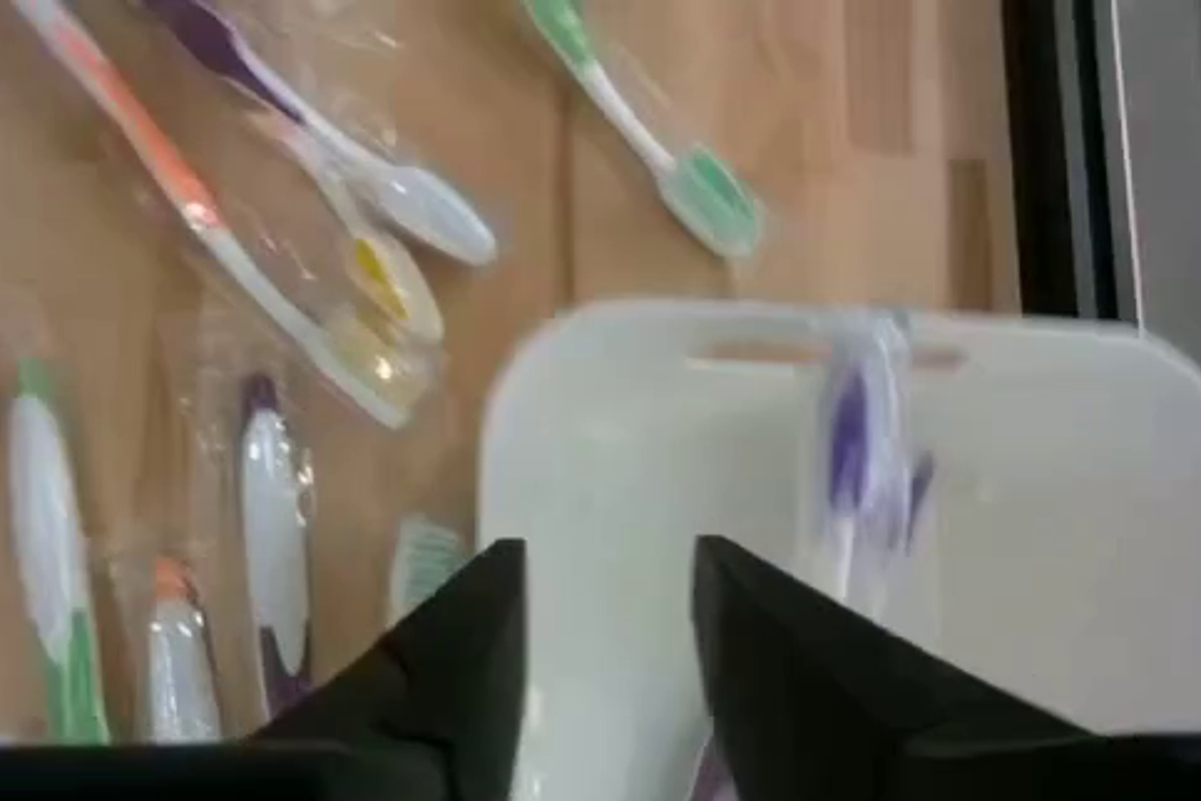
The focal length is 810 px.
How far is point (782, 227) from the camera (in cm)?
22.3
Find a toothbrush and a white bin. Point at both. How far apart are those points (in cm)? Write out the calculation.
Toothbrush: at (48, 536), depth ~ 17.7 cm
White bin: at (1065, 613), depth ~ 17.9 cm
Gap in the image plane ~ 22.6 cm
Depth gap = 17.9 - 17.7 = 0.2 cm
Total distance = sqrt(gap in the image plane**2 + depth gap**2) = sqrt(22.6**2 + 0.2**2) = 22.6 cm
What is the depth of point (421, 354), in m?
0.19
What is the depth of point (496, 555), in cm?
9.9
